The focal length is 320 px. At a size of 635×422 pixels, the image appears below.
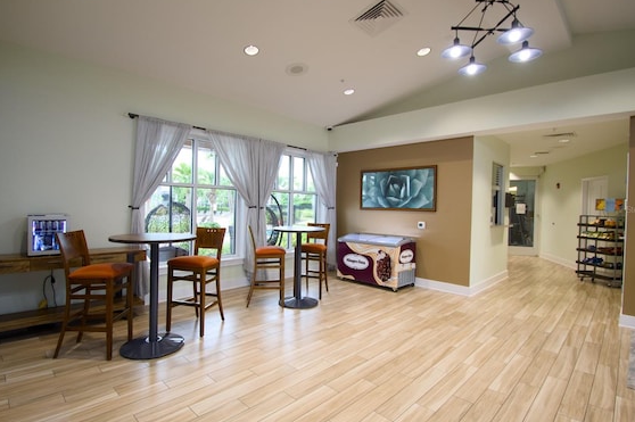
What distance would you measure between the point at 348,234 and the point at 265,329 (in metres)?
2.98

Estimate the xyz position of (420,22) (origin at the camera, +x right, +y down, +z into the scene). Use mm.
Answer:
(1122, -2074, 3531)

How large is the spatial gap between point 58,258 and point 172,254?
1.48m

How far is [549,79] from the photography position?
13.8ft

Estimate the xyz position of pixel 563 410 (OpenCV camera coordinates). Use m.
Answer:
(1.60, 1.29, 2.15)

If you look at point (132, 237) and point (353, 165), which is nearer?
point (132, 237)

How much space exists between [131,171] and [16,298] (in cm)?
170

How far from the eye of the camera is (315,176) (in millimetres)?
6072

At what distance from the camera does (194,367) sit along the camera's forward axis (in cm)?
246

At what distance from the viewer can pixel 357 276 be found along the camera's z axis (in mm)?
5330

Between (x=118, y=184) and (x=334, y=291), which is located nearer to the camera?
(x=118, y=184)

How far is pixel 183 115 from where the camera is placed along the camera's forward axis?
416cm

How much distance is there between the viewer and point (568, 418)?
207cm

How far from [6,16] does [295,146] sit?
3808 millimetres

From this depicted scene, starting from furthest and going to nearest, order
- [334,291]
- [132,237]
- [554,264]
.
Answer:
1. [554,264]
2. [334,291]
3. [132,237]

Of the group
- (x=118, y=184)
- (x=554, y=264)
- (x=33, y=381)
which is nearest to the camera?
(x=33, y=381)

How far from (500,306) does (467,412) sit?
2722 millimetres

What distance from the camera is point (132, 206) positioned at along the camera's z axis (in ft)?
12.2

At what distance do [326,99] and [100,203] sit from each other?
346 cm

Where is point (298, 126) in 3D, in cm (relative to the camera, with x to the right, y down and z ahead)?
(-35, -152, 571)

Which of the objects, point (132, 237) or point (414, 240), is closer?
point (132, 237)

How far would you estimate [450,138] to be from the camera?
4.92 m

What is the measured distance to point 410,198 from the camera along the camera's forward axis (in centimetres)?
540
